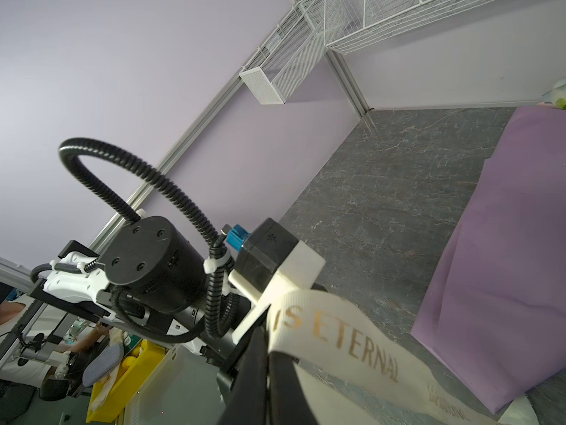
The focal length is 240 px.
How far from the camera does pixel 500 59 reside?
0.498 meters

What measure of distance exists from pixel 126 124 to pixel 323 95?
23.63 inches

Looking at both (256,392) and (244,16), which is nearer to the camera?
(256,392)

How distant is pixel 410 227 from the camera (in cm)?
51.4

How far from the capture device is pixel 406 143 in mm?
652

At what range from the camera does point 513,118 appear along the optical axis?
485 mm

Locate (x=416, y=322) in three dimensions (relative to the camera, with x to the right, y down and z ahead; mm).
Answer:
(209, 162, 399)

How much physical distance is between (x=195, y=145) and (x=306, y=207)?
14.75 inches

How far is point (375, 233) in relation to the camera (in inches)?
21.92

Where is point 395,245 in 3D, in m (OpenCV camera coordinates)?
(0.230, 0.063, 0.513)

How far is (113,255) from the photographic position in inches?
7.29

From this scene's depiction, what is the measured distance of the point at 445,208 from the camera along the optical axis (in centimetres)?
49.2

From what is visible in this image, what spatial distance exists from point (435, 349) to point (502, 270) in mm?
135

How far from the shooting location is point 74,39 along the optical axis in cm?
47.5

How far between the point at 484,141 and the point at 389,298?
14.37 inches

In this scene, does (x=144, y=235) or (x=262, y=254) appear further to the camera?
(x=144, y=235)

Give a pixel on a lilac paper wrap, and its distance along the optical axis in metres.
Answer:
(529,239), 0.348 metres

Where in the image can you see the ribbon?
(346, 331)

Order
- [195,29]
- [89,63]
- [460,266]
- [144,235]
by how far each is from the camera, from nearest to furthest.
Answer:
1. [144,235]
2. [460,266]
3. [89,63]
4. [195,29]
